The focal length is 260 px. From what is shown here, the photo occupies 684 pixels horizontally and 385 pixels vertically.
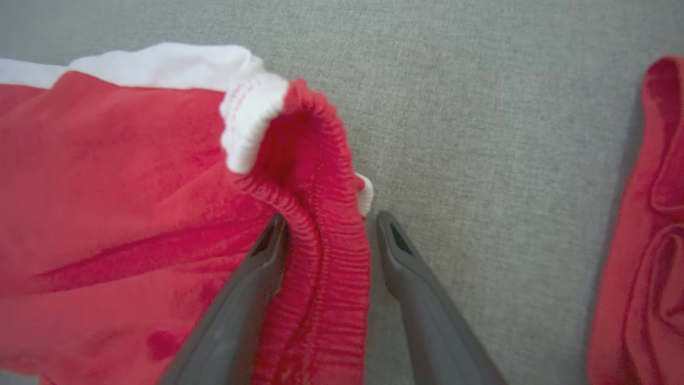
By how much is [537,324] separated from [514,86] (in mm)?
91

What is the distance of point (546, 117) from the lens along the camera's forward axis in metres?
0.10

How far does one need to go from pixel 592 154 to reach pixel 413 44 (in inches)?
3.39

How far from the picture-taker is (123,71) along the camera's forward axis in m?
0.12

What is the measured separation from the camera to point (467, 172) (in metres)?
0.10

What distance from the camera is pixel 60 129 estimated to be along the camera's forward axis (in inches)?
4.57

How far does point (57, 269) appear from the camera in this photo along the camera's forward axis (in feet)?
0.36

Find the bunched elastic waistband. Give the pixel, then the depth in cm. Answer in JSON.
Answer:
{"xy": [326, 256], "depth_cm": 9.1}

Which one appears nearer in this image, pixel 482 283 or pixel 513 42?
pixel 482 283

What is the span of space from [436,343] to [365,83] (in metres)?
0.11

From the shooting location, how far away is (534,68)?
0.357ft

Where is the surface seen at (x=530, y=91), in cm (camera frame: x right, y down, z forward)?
(7.9, -4.2, 10.6)

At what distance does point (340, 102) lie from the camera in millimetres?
121

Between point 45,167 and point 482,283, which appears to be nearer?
point 482,283

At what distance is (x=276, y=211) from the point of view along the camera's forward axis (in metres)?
0.10

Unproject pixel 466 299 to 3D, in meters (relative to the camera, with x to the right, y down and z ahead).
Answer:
(0.044, 0.036, 0.091)

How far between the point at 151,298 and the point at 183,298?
0.01 metres
